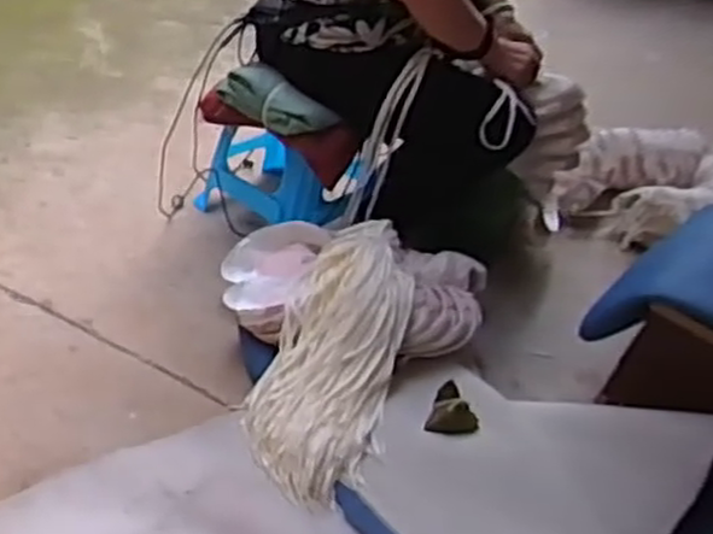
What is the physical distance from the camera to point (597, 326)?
66.37 inches

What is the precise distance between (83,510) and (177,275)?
0.699 m

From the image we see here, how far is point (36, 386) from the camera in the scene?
4.343 feet

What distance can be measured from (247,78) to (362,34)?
0.792 feet

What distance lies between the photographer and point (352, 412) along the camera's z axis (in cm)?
138.5

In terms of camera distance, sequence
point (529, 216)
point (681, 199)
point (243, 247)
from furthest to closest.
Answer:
point (681, 199), point (529, 216), point (243, 247)

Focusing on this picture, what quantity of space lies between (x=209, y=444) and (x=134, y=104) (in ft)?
4.494

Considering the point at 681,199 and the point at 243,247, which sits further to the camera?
the point at 681,199

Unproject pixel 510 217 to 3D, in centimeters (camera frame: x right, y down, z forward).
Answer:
(32.0, -10.2, 204.4)

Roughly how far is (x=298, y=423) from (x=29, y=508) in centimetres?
45.5

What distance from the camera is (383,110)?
1.755 metres

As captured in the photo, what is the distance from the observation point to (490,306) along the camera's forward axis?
6.713 ft

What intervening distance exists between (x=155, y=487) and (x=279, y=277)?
0.524m

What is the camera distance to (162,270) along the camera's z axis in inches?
68.28

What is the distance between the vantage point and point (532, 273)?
2.095m

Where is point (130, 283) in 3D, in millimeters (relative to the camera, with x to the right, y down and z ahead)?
(-450, 31, 1636)

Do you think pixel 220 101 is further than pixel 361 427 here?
Yes

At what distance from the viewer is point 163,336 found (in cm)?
156.2

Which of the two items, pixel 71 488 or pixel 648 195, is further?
pixel 648 195

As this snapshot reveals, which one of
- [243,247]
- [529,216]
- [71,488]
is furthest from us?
[529,216]

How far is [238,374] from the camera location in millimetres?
1514

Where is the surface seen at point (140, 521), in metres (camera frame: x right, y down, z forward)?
(-0.307, 0.368, 1.153)

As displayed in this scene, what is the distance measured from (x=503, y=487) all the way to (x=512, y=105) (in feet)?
2.366
